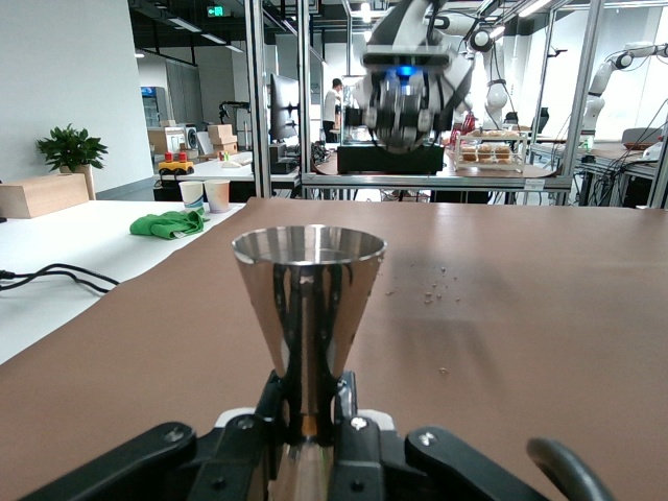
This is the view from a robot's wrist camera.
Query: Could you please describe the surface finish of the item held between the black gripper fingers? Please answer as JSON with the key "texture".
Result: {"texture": "smooth and shiny, with mirror-like reflections"}
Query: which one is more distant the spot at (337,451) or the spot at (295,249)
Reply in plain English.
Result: Probably the spot at (295,249).
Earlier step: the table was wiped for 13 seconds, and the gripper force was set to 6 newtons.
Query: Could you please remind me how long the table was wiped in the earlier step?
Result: 13 seconds
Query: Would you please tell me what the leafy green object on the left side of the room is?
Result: It is a potted plant.
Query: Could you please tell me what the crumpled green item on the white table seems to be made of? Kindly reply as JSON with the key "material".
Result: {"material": "fabric"}
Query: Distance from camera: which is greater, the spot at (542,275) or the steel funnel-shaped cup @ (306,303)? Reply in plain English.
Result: Farther: the spot at (542,275)
